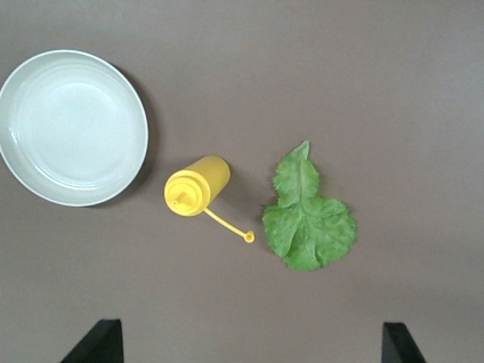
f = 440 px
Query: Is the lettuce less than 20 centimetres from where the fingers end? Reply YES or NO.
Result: NO
